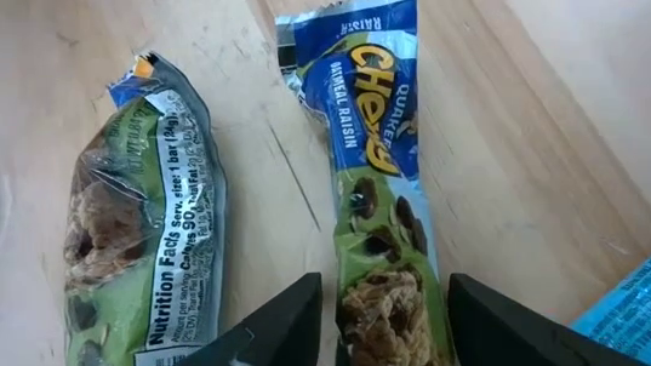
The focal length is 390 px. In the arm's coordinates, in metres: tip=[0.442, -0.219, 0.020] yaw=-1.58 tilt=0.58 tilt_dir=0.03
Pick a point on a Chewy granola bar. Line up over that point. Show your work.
Chewy granola bar: pixel (376, 230)
Where the gripper would land: (386, 290)
Gap right in the picture ~ -0.003 m
Gap up in the picture ~ 0.011 m
Picture right, in the arm's axes = (cos(yaw), sin(yaw)) = (cos(-1.58), sin(-1.58)) = (-0.009, -1.000)
Picture up, in the arm's axes = (-sin(yaw), cos(yaw)) = (1.000, -0.009)
Move = gap right * picture right + gap up * picture up = -0.003 * (-0.009, -1.000) + 0.011 * (1.000, -0.009) = (0.011, 0.003) m
Target = tip + move = (0.442, -0.219) + (0.011, 0.003) = (0.453, -0.216) m
Length of the move = sqrt(0.011**2 + 0.003**2) = 0.011 m
Lined up to begin with (within 0.02 m)? 0.011 < 0.02, so yes
